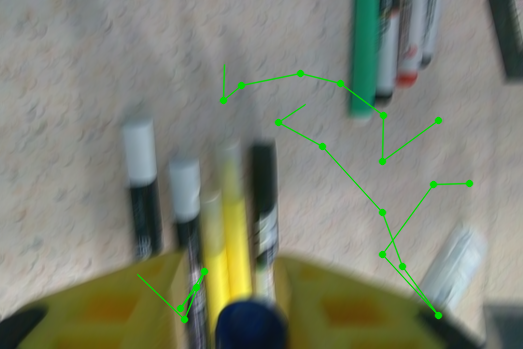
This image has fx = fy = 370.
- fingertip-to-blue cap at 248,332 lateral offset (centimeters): right: 0.4
